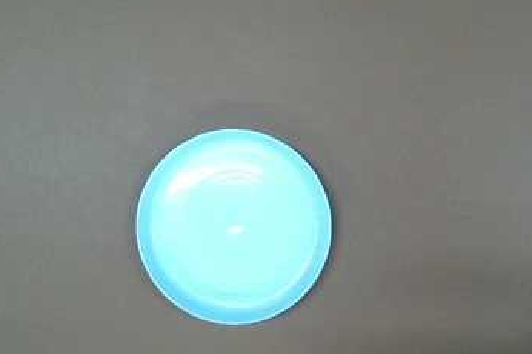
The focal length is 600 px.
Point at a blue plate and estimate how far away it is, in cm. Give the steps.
Pixel: (234, 211)
Endpoints: (137, 227), (331, 227)
Apparent size = 331 − 137 = 194 px
Physical size ≈ 18.6 cm
Depth = focal length × physical size / apparent size = 600 × 18.6 / 194 = 57.5 cm
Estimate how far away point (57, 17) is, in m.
0.57
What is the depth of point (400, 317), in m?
0.59
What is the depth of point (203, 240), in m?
0.58
